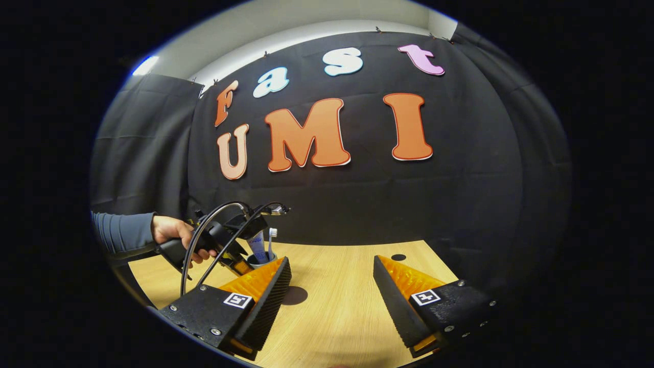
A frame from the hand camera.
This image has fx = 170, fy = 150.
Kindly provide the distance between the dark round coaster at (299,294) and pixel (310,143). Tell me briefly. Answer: Roughly 0.582 metres in a straight line.
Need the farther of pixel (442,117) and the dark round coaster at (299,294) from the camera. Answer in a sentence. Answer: Pixel (442,117) is the farther one.
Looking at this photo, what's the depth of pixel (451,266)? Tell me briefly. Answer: Roughly 0.525 metres from the viewpoint.
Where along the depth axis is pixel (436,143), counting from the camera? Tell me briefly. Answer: Roughly 0.493 metres from the viewpoint.
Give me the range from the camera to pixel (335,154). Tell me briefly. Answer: 0.599 metres.
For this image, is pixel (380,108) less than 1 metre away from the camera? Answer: Yep.
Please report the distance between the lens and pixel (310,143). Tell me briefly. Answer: Estimated at 0.618 metres.
